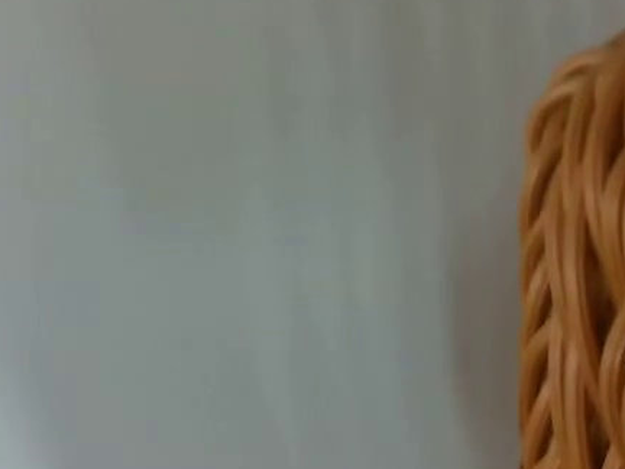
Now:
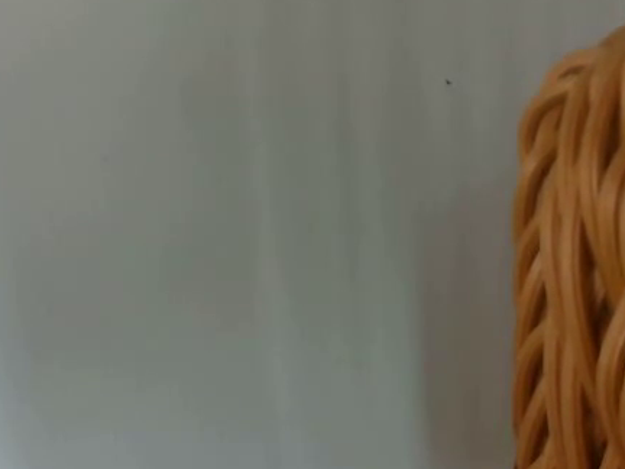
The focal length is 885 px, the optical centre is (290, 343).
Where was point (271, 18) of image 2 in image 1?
[64, 204]
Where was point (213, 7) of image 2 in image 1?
[2, 210]
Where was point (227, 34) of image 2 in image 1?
[22, 229]
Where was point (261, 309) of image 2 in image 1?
[107, 459]
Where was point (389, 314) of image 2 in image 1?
[248, 438]
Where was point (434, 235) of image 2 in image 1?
[284, 358]
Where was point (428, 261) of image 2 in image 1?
[282, 382]
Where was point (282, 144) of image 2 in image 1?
[100, 311]
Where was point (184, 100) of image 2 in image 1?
out of view
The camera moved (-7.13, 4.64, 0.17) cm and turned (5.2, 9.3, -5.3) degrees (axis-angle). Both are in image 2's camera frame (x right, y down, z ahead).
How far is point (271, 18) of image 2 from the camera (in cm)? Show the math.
Match in image 1: (64, 204)
Lens distortion: small
With the camera's turn undone = (64, 204) rotated by (-5.2, -9.3, 5.3) degrees = (-82, 252)
Parallax in x = -82 − 271 = -353 px
Pixels from centre = -82 − 290 = -372 px
Depth = (focal length × move right − pixels from centre × move ahead) ÷ parallax = (885 × (-7.13) − (-372) × 0.17) ÷ (-353) = (-6310.05 − (-63.24)) ÷ (-353) = -6246.81 ÷ (-353) = 17.7 cm
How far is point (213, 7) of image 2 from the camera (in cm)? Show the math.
Match in image 1: (2, 210)
Lens distortion: small
With the camera's turn undone = (2, 210) rotated by (-5.2, -9.3, 5.3) degrees = (-152, 251)
Parallax in x = -152 − 213 = -365 px
Pixels from centre = -152 − 290 = -442 px
Depth = (focal length × move right − pixels from centre × move ahead) ÷ parallax = (885 × (-7.13) − (-442) × 0.17) ÷ (-365) = (-6310.05 − (-75.14)) ÷ (-365) = -6234.91 ÷ (-365) = 17.1 cm
